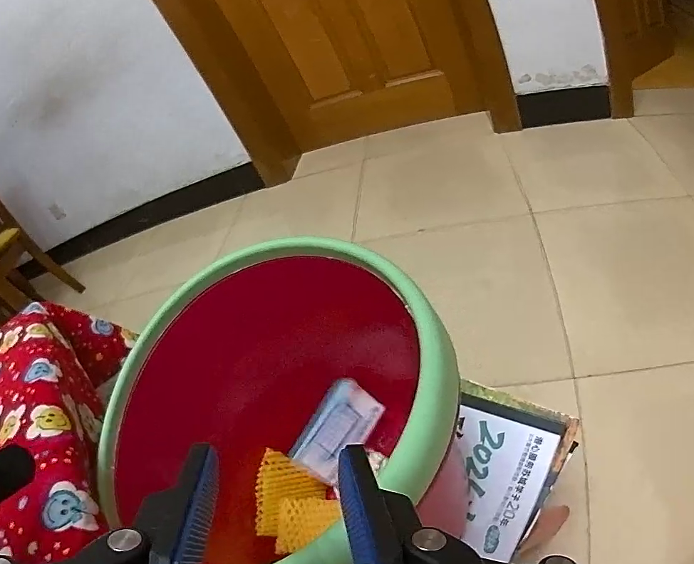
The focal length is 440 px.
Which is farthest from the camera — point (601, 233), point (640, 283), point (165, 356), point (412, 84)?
point (412, 84)

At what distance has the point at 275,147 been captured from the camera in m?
1.637

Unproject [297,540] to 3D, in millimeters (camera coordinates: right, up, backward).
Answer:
(-38, -226, -339)

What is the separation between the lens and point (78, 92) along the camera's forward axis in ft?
4.665

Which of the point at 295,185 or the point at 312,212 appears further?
the point at 295,185

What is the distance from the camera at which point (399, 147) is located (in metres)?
1.539

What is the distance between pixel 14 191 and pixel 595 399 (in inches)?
98.97

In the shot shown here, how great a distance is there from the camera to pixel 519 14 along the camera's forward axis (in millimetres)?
1103

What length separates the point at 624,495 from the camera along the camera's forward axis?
52.6 centimetres

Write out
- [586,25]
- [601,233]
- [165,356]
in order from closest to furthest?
[165,356] < [601,233] < [586,25]

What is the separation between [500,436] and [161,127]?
1.626 m

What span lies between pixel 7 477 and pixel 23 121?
6.785 ft

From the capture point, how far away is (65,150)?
161.8cm

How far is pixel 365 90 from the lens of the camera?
1572mm

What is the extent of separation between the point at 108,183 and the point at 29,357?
1.720 meters

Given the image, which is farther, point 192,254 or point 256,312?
point 192,254

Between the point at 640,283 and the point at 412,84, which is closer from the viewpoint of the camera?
the point at 640,283

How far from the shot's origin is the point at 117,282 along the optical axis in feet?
5.421

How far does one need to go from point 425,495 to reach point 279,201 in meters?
1.486

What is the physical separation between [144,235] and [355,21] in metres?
1.298

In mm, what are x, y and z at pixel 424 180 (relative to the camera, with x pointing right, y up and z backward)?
(244, 317, -1338)

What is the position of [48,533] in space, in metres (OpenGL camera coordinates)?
(-0.152, -0.127, -0.161)

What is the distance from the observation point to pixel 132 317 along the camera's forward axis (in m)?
1.397
